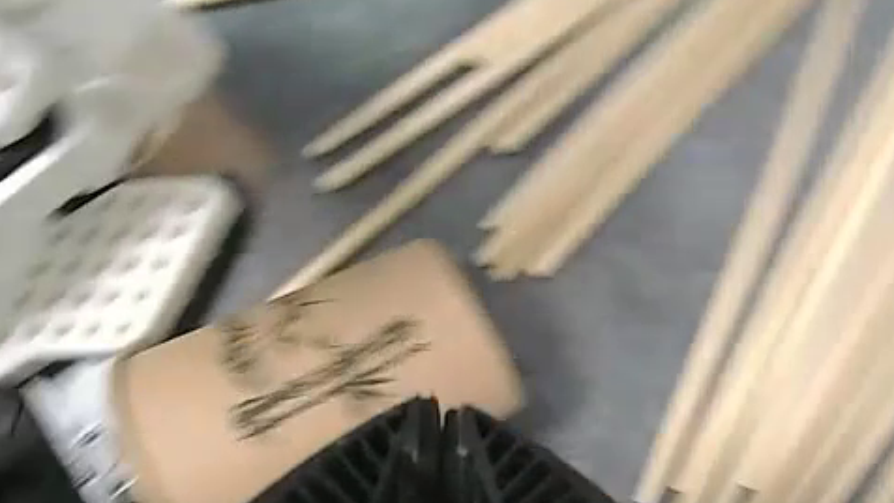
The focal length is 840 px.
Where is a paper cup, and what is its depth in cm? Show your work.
Pixel: (222, 406)
Opposite edges: (130, 464), (486, 315)
Size in pixels = √((486 - 130)² + (464 - 315)²) = 386 px
Real size ≈ 8.8 cm
Distance from the camera = focal length · real size / size in pixels = 840 · 8.8 / 386 = 19.2 cm
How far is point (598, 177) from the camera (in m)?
0.262
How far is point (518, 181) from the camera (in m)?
0.265
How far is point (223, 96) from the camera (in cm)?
26.8
